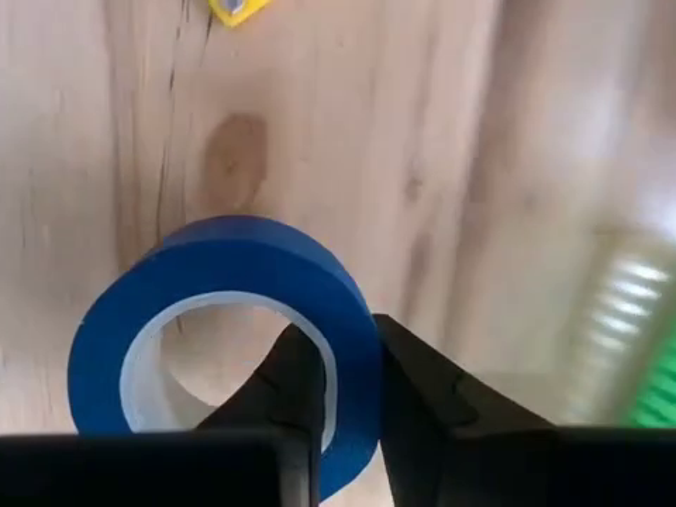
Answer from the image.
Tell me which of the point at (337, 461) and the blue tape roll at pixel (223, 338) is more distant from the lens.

blue tape roll at pixel (223, 338)

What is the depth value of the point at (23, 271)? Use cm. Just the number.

11.5

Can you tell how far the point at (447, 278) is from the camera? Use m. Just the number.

0.143

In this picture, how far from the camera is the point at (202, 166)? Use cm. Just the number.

11.8

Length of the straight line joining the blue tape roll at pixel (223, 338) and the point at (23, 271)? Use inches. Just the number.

2.2

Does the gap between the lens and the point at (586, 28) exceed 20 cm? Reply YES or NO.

NO.

